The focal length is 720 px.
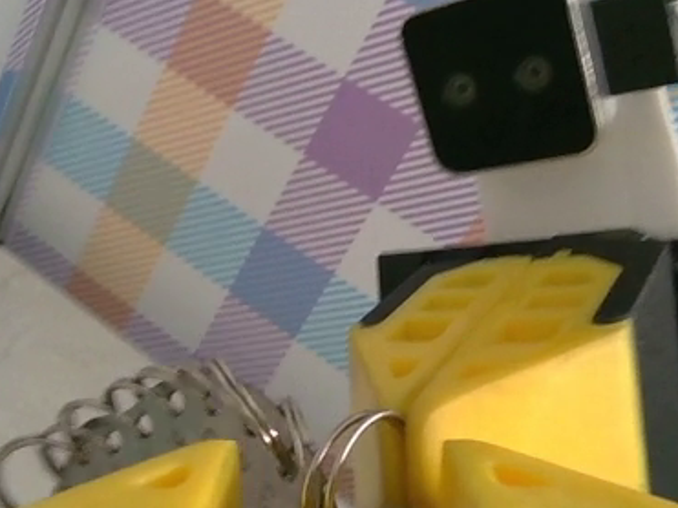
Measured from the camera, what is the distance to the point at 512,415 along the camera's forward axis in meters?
0.100

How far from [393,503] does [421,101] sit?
0.336 feet

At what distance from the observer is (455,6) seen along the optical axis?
0.522ft

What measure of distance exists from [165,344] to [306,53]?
1.196 ft

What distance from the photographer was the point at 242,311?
2.551 ft

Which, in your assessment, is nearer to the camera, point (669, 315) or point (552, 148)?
point (669, 315)

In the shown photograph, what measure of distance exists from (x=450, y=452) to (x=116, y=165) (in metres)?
0.750

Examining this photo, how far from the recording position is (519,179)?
176 millimetres

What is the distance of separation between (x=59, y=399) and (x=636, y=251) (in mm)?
597

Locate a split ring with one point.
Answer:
(349,468)

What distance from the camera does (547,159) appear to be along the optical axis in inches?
6.51

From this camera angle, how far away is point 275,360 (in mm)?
778

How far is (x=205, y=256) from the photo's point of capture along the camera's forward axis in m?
0.776

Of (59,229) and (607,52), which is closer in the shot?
(607,52)

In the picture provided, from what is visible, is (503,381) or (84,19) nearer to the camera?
(503,381)

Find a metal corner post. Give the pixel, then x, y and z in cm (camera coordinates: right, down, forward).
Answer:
(63, 22), at (-28.6, -24.0, 72.6)

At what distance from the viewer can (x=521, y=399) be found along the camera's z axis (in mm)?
100

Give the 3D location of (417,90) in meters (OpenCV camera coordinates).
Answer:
(0.019, -0.039, 0.171)

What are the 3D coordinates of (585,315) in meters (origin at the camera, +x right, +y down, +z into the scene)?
(0.039, 0.010, 0.115)
